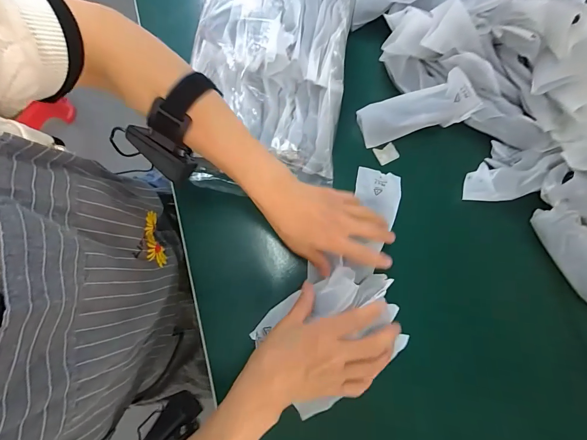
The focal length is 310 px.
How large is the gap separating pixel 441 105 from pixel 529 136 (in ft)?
0.412

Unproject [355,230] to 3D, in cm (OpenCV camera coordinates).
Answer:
(6.6, 1.1, 32.9)

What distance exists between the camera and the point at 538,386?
0.478 metres

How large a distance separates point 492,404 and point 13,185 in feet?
2.130

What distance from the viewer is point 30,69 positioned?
0.204 meters

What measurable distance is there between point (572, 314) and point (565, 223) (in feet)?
0.711

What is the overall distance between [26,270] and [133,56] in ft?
0.601

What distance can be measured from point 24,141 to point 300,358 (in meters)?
0.265

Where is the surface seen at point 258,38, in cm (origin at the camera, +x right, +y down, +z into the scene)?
(-4.2, -22.1, 37.1)

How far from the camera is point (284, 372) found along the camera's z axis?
0.271 metres

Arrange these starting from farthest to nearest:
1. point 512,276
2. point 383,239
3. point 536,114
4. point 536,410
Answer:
point 512,276
point 536,410
point 536,114
point 383,239

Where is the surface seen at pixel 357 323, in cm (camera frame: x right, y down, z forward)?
(6.2, 10.0, 29.8)

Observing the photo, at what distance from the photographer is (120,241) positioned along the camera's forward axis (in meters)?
0.281

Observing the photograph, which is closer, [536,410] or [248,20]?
[248,20]

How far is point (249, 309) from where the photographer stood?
0.471 m

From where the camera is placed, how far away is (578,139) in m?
0.363

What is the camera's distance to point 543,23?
0.346 meters

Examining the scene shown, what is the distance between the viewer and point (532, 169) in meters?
0.405

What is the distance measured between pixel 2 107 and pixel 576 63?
535 millimetres

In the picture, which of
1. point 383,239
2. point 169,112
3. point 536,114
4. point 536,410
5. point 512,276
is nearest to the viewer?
point 169,112

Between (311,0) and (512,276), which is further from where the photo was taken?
(512,276)

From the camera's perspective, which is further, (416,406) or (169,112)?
(416,406)

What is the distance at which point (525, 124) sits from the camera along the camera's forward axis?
0.400m
